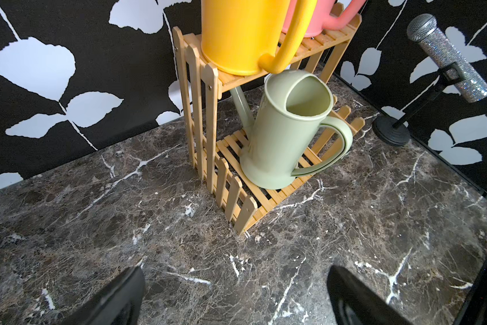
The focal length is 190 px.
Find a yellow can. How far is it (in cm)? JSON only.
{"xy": [242, 25], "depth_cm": 18.7}
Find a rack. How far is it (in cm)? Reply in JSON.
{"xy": [246, 207], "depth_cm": 29.6}
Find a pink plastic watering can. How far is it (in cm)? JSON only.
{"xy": [323, 20], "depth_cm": 26.3}
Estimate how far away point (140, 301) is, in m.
0.092
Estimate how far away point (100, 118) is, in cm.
43.1
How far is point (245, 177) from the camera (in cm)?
45.9
